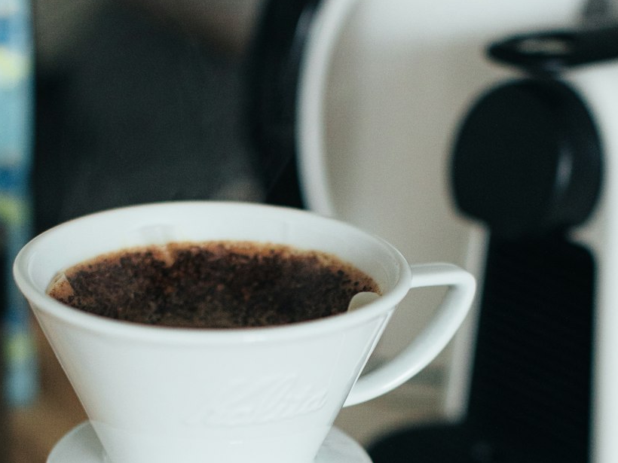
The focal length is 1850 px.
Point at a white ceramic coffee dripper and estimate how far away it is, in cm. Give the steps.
Location: (227, 375)
Opposite edges: (61, 361), (448, 341)
Apparent size = √((448 - 61)² + (361 - 341)²) = 388 px
True size ≈ 11.6 cm
Depth = focal length × true size / apparent size = 1850 × 11.6 / 388 = 55.3 cm
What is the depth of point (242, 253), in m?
0.599
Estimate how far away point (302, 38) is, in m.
0.808
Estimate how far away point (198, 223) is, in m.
0.599
